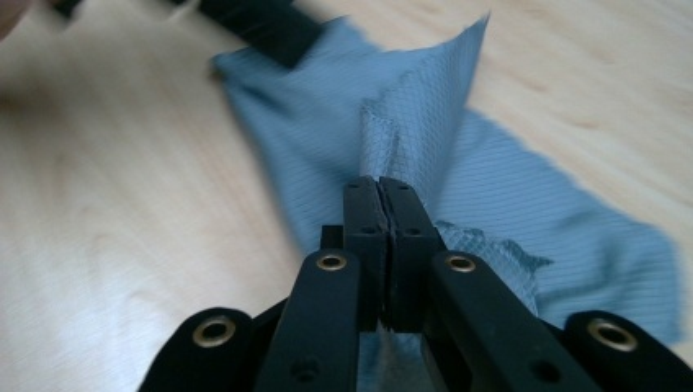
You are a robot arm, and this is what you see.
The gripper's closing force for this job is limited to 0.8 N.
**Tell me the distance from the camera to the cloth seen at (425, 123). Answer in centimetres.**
16.0 cm

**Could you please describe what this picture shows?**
A black gripper is pinching a blue textured cloth on a light wood-grain surface, with another dark object blurred at the upper left.

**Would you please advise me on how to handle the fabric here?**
Please keep a firm pinch on the fabric and lift it slowly so that it doesn't slip or snag.

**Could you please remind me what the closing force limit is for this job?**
The closing force limit for this job is 0.8 N.

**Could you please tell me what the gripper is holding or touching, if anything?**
A blue textured cloth.

